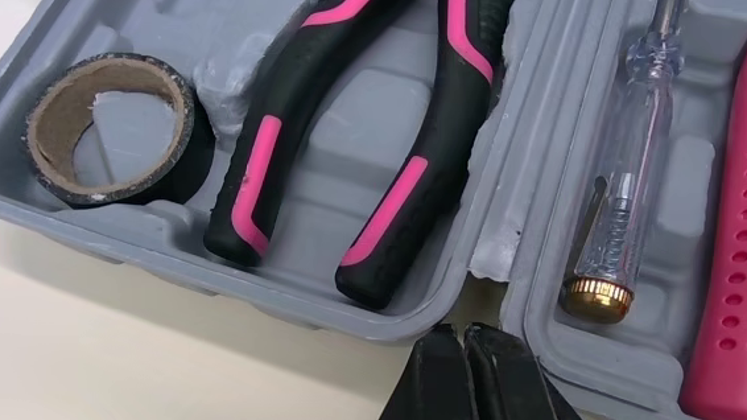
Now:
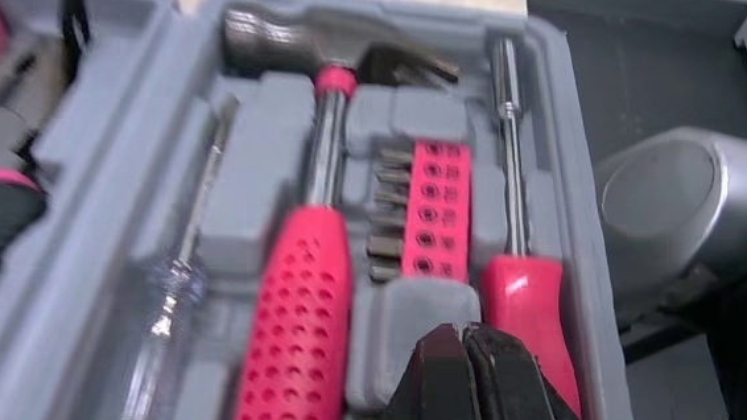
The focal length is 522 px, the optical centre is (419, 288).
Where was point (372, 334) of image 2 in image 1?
out of view
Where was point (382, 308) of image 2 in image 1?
out of view
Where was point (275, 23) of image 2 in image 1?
out of view
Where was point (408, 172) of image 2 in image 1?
out of view
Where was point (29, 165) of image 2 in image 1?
out of view
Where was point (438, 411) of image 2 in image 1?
on the gripper
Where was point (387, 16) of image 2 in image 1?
out of view
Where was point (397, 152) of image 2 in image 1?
out of view
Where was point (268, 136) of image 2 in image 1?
out of view
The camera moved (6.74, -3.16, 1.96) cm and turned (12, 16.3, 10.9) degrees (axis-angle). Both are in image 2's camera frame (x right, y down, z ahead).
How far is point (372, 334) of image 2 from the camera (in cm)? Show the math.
Same point in image 1: out of view, so can't triangulate
Depth ≈ 11.7 cm
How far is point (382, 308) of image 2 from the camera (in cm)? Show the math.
Same point in image 1: out of view, so can't triangulate
Depth ≈ 11.8 cm
